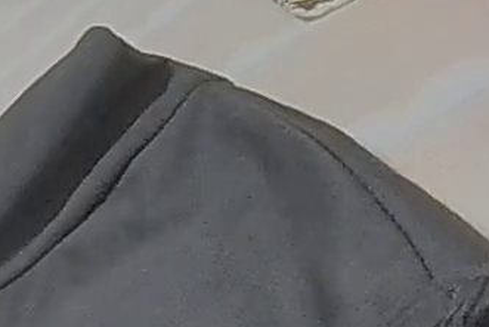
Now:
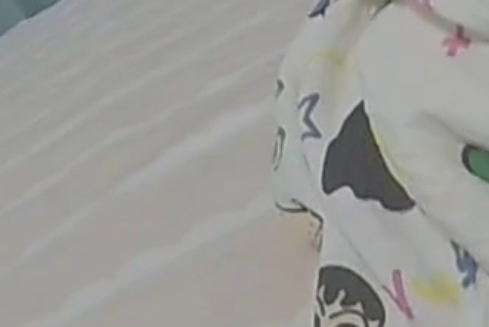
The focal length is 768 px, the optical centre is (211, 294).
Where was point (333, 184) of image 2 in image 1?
out of view
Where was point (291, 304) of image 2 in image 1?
out of view
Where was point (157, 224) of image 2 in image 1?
out of view
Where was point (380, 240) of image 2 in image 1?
out of view
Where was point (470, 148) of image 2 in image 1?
out of view
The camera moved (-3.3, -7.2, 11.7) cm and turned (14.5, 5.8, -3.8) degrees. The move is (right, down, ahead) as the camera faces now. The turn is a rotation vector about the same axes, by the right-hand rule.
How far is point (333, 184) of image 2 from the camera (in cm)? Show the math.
Same point in image 1: out of view, so can't triangulate
Depth by eye ≈ 19.8 cm
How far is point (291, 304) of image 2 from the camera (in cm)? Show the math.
Same point in image 1: out of view, so can't triangulate
Depth by eye ≈ 23.9 cm
